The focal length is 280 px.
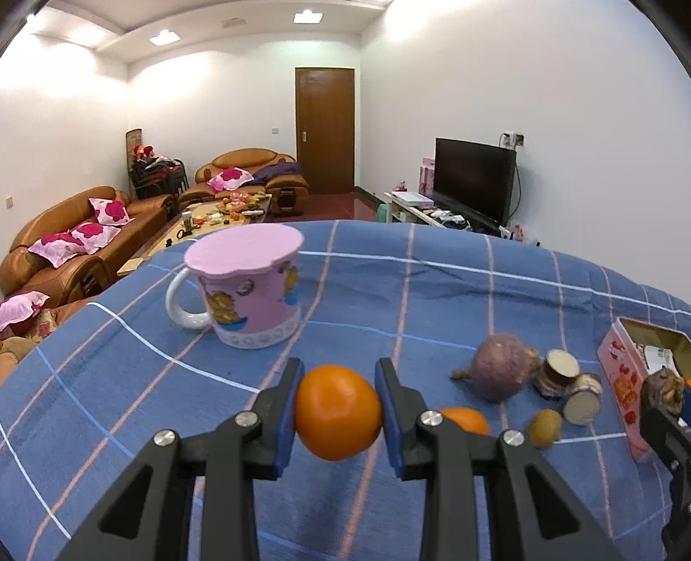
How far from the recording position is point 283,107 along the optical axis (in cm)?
338.9

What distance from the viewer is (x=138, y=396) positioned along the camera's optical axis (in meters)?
0.158

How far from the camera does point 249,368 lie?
0.201 metres

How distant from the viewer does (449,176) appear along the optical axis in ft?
5.764

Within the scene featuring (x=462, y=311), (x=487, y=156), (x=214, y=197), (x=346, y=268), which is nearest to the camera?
(x=462, y=311)

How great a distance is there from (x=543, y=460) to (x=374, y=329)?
19.8 centimetres

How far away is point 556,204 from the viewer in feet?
3.561

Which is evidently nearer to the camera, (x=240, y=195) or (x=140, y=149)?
(x=240, y=195)

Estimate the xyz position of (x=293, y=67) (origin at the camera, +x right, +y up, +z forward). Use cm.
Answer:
(-73.0, 314.0, 312.7)

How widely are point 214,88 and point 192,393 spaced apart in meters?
4.367

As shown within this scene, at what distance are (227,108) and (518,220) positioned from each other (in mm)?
3847

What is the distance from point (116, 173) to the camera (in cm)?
269.5

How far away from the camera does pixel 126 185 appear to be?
2.938 m

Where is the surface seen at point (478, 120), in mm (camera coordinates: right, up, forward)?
(918, 1120, 1524)

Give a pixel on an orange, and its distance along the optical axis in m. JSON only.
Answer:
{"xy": [338, 413], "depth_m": 0.086}

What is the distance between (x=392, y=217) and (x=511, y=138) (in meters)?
1.237

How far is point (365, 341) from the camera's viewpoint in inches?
9.09

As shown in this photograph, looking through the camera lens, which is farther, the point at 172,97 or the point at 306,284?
the point at 172,97
